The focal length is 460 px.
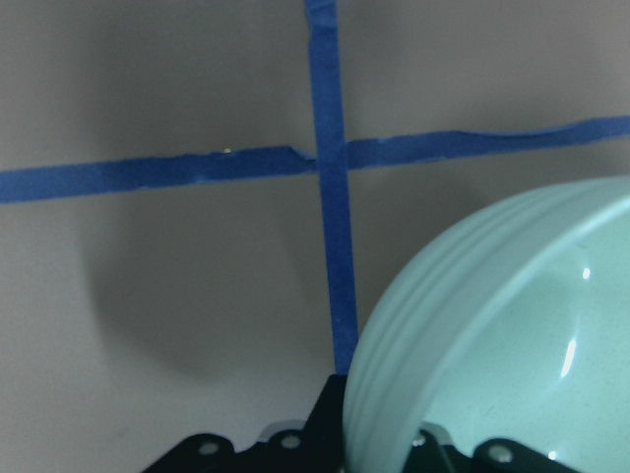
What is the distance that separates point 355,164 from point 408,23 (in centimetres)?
5.0

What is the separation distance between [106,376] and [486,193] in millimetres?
158

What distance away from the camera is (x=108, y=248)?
158 mm

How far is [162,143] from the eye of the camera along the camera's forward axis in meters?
0.152

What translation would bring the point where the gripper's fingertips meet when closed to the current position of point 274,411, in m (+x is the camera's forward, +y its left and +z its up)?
(0.022, 0.030, -0.011)

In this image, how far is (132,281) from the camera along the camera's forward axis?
0.531ft

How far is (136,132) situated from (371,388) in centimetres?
10.9

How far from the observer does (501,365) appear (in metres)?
0.180

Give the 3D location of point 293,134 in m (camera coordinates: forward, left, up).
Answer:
(0.158, 0.008, 0.036)

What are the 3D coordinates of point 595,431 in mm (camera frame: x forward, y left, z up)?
(184, -112, -78)

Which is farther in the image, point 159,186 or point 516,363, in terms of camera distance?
point 516,363

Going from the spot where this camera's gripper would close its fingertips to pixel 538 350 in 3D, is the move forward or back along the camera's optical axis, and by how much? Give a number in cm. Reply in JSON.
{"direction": "forward", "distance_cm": 2.1}

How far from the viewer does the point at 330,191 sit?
6.44 inches

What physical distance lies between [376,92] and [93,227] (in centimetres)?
10.8

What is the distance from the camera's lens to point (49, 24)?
0.464 feet

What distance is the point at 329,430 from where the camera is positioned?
0.120 meters

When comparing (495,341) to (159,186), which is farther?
(495,341)

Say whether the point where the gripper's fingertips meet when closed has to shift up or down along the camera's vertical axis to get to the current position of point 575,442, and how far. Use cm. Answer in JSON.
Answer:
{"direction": "down", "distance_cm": 2.5}

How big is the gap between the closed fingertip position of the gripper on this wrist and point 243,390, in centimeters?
4.5

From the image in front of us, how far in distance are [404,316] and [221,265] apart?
0.073 meters

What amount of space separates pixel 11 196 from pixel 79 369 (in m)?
0.065

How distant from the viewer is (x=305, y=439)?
0.374 ft

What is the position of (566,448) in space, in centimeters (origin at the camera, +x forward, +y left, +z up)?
(18.3, -10.0, -8.5)

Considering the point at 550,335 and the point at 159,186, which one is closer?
the point at 159,186

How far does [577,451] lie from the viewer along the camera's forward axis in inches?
7.21
